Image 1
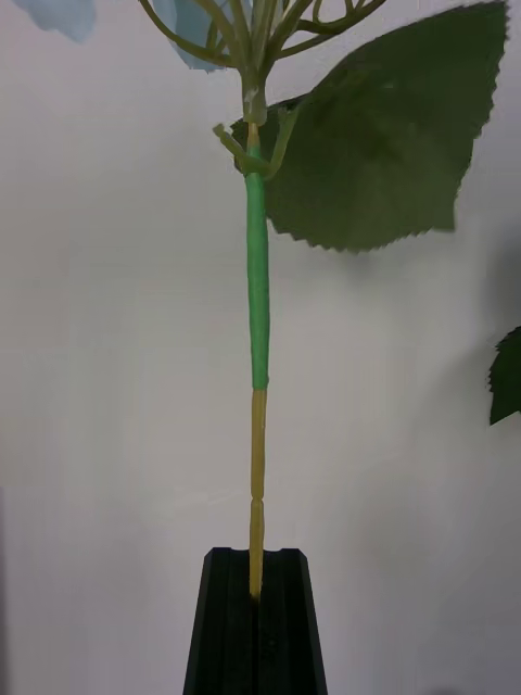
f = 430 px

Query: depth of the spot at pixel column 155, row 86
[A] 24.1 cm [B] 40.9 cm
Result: A
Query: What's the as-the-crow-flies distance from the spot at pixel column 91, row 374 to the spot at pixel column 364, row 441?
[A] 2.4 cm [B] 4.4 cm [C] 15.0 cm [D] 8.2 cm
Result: C
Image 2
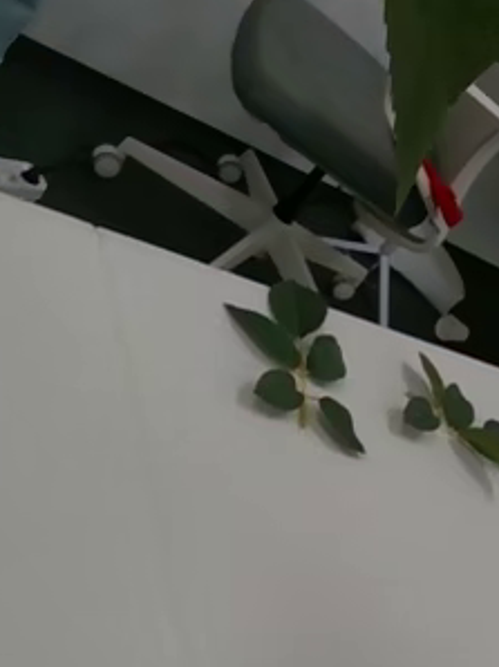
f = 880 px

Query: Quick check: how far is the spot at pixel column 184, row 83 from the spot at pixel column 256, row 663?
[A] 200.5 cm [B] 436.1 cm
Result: A
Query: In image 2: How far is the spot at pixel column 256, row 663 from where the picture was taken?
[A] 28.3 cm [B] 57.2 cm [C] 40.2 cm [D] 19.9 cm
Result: C
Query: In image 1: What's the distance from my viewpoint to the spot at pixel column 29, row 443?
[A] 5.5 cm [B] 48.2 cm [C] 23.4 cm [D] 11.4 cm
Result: C
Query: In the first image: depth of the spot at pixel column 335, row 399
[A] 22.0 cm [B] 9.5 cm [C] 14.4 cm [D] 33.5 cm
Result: A
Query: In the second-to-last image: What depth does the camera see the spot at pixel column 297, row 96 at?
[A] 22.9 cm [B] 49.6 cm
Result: A
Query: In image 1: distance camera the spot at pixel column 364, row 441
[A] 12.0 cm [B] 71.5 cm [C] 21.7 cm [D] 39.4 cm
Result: C
